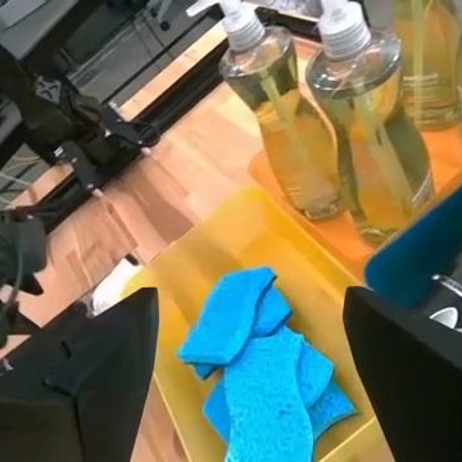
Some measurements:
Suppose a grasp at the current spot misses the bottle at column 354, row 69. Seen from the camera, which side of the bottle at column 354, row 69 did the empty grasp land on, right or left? left
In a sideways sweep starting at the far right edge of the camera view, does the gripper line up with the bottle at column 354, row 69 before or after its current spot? before
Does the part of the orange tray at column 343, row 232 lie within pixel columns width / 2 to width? yes
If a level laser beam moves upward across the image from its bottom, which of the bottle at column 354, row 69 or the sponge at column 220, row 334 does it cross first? the sponge
